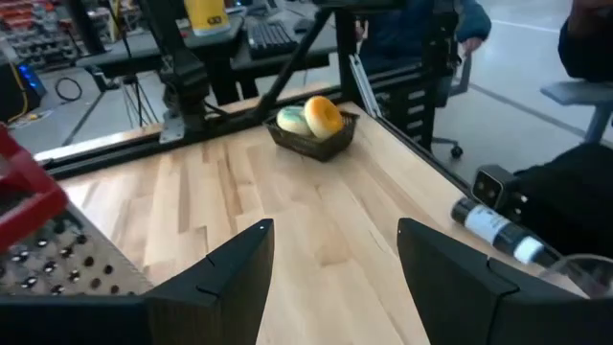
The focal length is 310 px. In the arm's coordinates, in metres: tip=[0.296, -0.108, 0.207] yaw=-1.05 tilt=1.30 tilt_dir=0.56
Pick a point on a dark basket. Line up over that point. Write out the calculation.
Dark basket: at (315, 145)
Going straight down, the gripper lands: below the picture
Offset right in the picture ~ -0.028 m
Offset up in the picture ~ 0.383 m
Picture right, in the arm's axes = (cos(yaw), sin(yaw)) = (cos(-1.05), sin(-1.05)) = (0.498, -0.867)
Picture up, in the arm's axes = (-sin(yaw), cos(yaw)) = (0.867, 0.498)
Move = offset right * picture right + offset up * picture up = -0.028 * (0.498, -0.867) + 0.383 * (0.867, 0.498) = (0.318, 0.215) m
Target = tip + move = (0.296, -0.108) + (0.318, 0.215) = (0.614, 0.107) m
Distance to move = sqrt(0.318**2 + 0.215**2) = 0.384 m
Lined up to begin with (within 0.02 m)? 0.384 >= 0.02, so no
